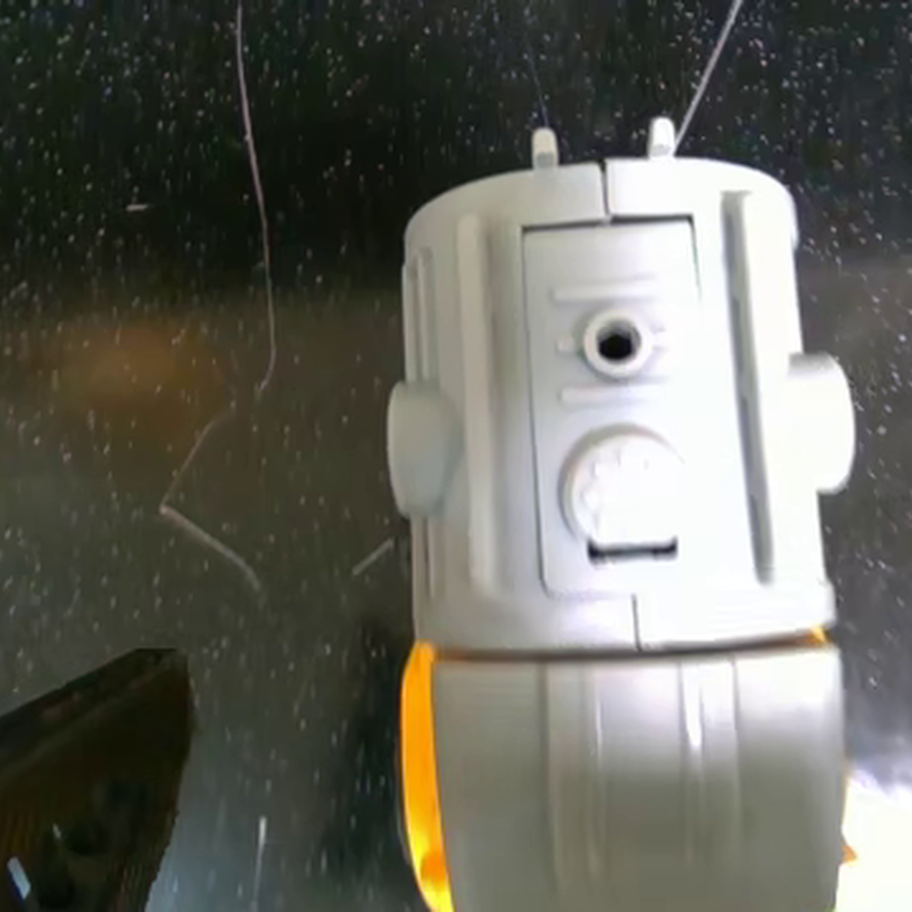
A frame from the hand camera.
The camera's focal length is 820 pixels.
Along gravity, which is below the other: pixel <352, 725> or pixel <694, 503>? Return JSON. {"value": "pixel <352, 725>"}
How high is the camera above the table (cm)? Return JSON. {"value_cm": 14.8}
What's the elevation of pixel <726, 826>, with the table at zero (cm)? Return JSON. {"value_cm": 6.9}
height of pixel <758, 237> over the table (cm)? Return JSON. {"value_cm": 7.2}
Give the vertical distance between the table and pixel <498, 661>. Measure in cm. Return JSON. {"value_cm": 6.9}
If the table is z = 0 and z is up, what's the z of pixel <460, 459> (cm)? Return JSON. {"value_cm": 7.0}
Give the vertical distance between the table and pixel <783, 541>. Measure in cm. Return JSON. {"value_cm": 7.2}
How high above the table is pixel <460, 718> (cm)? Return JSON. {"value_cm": 6.9}
